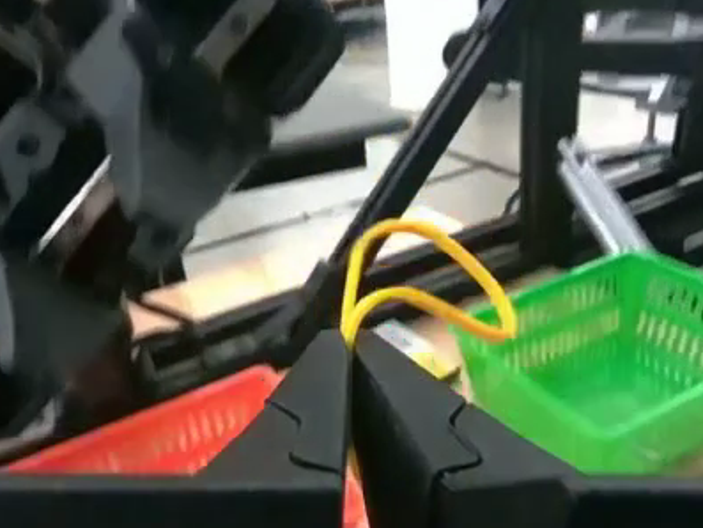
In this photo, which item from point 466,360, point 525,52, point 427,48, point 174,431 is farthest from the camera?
point 427,48

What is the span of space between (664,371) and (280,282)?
0.292 meters

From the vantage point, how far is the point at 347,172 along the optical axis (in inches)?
29.63

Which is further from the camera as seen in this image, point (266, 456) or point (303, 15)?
point (303, 15)

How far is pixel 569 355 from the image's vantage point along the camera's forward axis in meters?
0.382

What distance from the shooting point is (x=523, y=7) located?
0.388 meters

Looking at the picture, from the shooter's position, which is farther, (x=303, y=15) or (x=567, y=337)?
(x=567, y=337)

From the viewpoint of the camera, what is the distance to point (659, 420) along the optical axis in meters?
0.265

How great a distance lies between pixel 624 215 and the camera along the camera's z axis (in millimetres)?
435

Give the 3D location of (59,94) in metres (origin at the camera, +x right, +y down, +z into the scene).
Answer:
(-0.095, -0.055, 0.176)

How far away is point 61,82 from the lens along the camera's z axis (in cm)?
17.6

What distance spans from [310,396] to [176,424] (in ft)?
0.792

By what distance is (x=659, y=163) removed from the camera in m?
0.616

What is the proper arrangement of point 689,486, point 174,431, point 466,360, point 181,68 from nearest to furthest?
point 689,486 → point 181,68 → point 174,431 → point 466,360

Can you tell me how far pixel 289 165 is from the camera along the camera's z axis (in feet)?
2.337

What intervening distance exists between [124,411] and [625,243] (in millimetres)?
361

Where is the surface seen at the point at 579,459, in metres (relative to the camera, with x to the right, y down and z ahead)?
(0.104, 0.090, 0.276)

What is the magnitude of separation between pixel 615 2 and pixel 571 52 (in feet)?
0.640

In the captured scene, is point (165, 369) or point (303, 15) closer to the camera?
point (303, 15)

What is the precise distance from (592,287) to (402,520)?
1.130 ft

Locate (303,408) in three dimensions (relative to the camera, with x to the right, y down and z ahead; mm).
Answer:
(-6, 18, 73)

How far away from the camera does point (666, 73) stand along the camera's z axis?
56.4 cm

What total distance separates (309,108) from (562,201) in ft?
1.573
